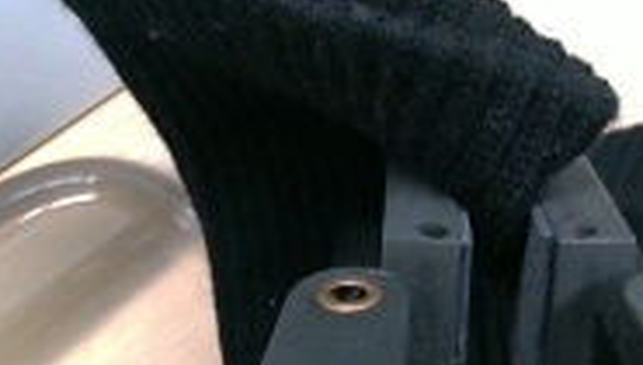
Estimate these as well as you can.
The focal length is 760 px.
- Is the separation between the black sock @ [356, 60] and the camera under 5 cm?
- No
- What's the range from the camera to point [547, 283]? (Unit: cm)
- Approx. 8.3 cm
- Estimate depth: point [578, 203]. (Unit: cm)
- Approx. 8.8 cm
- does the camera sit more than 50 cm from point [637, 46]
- No
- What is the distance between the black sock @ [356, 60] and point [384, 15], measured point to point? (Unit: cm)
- Approx. 0.6 cm
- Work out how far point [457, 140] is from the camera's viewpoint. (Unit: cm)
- Approx. 8.9 cm
